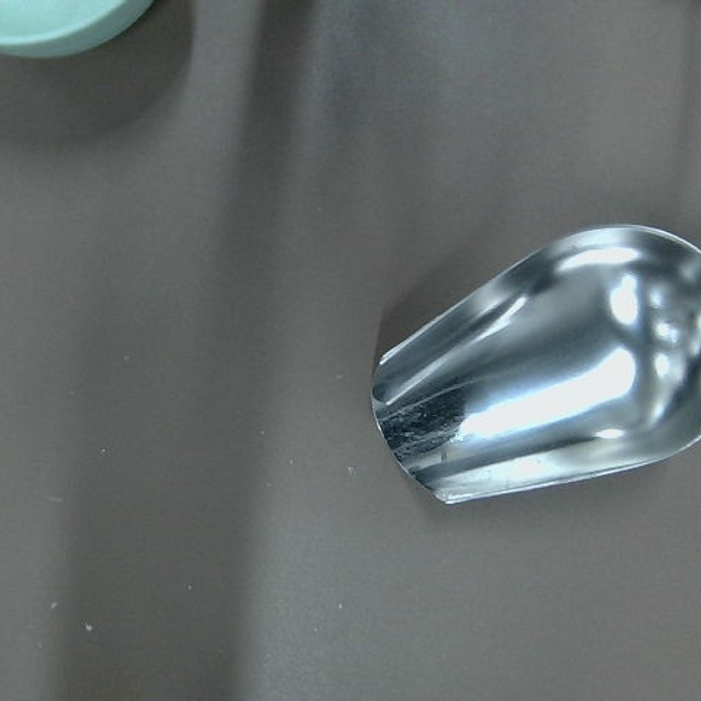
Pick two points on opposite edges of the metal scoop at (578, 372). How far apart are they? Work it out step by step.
Physical size ≈ 9.8 cm
Endpoints: (549, 245), (602, 473)
Apparent size = √((602 - 549)² + (473 - 245)²) = 234 px
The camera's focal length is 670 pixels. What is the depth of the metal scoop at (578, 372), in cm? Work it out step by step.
Distance = focal length · physical size / apparent size = 670 · 9.8 / 234 = 28.1 cm
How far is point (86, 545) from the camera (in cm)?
31.5
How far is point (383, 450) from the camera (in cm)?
31.0
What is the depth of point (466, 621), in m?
0.310
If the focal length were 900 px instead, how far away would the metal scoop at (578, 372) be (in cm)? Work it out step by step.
Distance = focal length · physical size / apparent size = 900 · 9.8 / 234 = 37.7 cm
